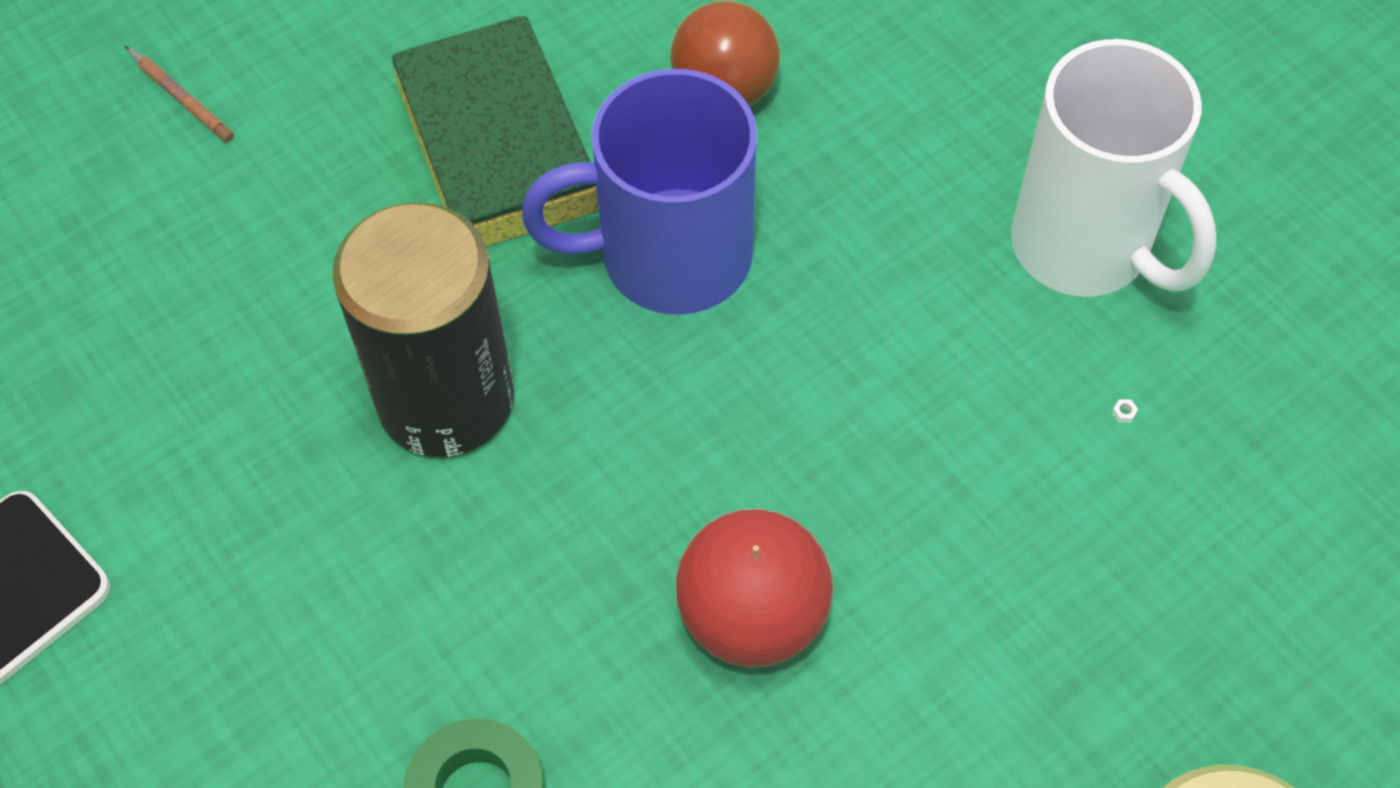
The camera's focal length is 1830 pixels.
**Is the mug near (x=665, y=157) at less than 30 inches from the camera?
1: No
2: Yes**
1

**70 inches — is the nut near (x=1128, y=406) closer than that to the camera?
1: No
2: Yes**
2

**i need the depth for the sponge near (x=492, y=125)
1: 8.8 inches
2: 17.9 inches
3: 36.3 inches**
3

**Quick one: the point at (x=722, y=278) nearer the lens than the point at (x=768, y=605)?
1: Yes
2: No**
2

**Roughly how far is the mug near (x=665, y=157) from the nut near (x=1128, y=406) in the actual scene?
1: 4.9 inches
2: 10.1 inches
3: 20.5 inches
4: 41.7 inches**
2

